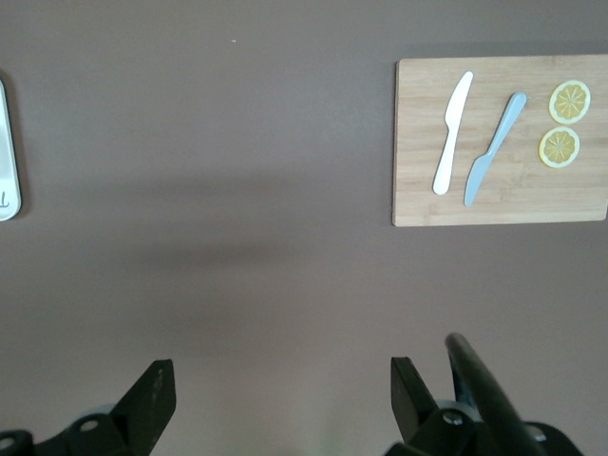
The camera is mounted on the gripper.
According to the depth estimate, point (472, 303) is 23.8 inches from the camera.
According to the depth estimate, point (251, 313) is 23.6 inches from the camera.
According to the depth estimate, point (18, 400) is 24.7 inches from the camera.
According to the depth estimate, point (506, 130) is 20.8 inches from the camera.
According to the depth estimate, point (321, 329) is 24.0 inches from the camera.
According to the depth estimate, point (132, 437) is 4.5 inches from the camera.
